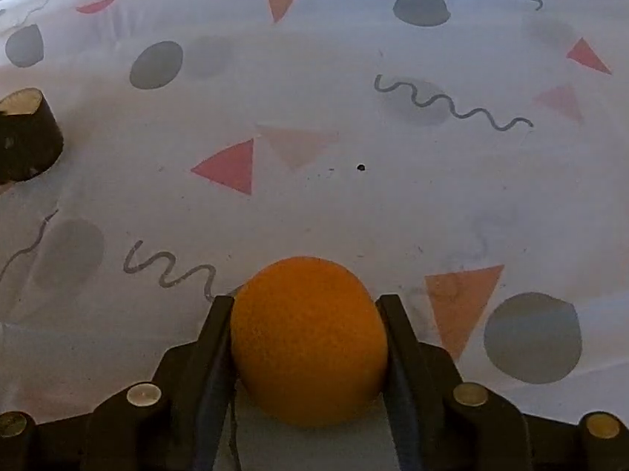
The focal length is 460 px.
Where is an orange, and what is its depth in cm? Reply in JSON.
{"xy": [309, 363], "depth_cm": 8.6}
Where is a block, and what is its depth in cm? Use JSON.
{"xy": [35, 122], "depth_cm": 16.2}
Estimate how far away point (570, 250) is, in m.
0.127
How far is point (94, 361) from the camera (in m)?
0.116
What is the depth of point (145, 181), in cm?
16.4
